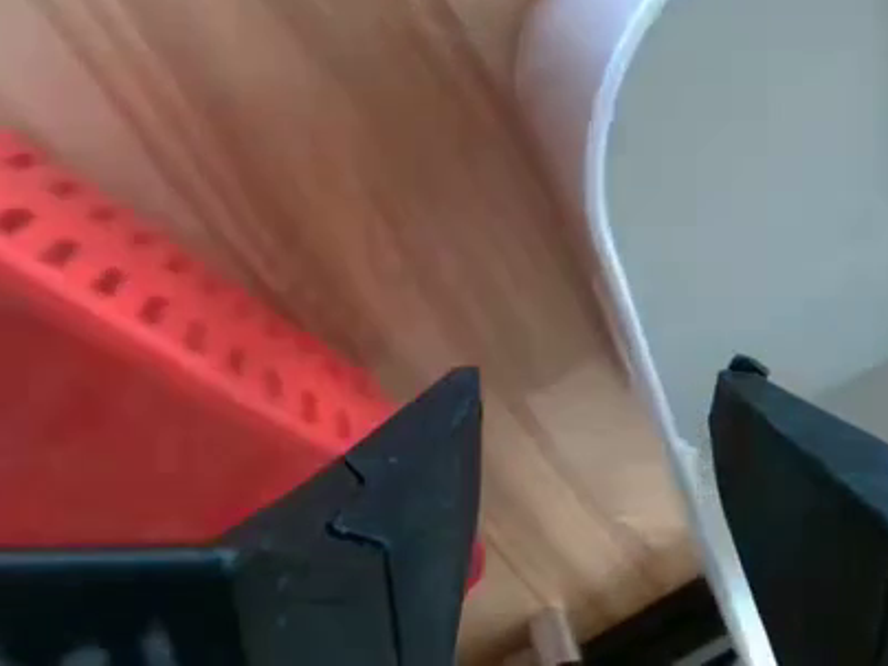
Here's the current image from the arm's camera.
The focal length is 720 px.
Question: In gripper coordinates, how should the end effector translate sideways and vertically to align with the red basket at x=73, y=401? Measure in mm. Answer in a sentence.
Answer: It's 106 mm to the left and 21 mm down in the gripper's frame.

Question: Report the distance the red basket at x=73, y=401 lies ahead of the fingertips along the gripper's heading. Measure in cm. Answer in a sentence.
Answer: Projected onto the approach axis, the distance from the fingertips to the red basket at x=73, y=401 comes to 3.3 cm.

